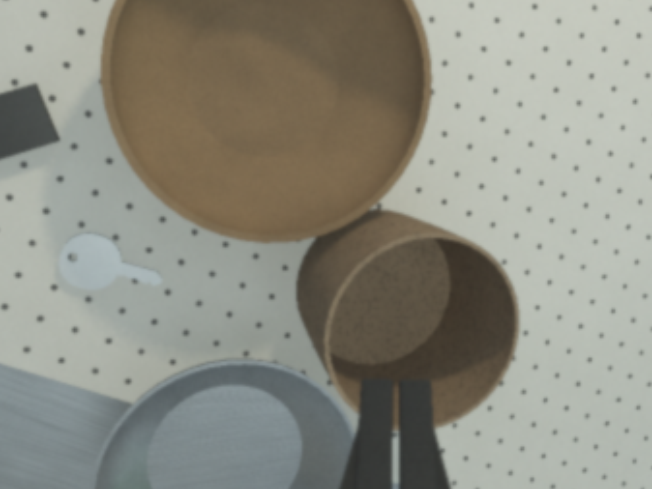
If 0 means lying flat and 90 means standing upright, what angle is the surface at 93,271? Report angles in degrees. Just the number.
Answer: 0
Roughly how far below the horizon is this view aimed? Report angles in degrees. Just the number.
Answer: 72
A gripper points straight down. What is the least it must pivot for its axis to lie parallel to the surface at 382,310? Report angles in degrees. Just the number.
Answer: 90
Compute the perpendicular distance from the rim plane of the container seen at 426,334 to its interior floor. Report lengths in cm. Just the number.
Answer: 6.5
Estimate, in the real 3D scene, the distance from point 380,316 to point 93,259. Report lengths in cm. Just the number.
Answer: 13.1
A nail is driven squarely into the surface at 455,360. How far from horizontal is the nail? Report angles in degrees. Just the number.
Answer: 2
